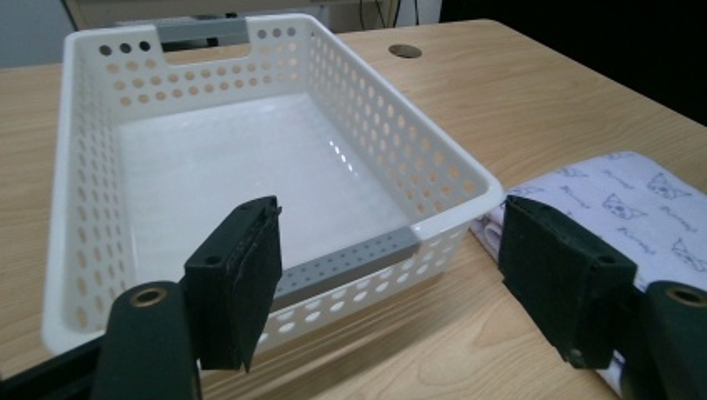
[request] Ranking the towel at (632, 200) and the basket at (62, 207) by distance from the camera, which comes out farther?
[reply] the towel
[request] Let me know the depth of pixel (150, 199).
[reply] ~27.8 centimetres
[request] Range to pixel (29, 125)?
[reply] ~33.0 centimetres
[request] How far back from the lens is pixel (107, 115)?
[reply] ~31.0 centimetres
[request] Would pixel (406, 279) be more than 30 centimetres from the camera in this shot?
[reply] no
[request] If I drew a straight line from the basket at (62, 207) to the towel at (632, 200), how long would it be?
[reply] ~37.9 centimetres
